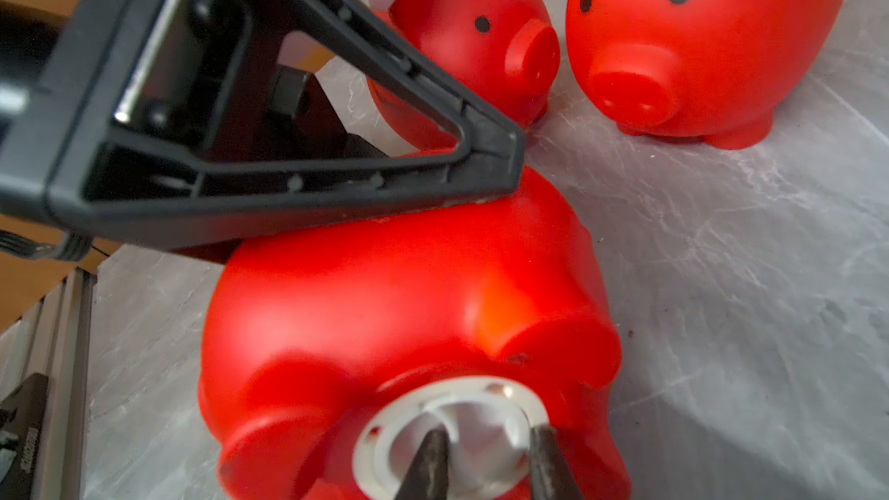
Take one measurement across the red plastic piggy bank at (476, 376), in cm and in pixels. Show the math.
Physical size: about 7.7 cm
Opposite edges: (220, 442), (619, 340)
Size in pixels = sqrt((619 - 220)^2 + (442 - 340)^2) = 412 px
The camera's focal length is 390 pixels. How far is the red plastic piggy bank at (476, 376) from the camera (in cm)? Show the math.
Depth = focal length * physical size / size in pixels = 390 * 7.7 / 412 = 7.3 cm
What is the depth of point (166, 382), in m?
0.26
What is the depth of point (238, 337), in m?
0.08
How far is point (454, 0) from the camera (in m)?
0.18
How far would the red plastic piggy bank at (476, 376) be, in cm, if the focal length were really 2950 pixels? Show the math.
Depth = focal length * physical size / size in pixels = 2950 * 7.7 / 412 = 55.1 cm
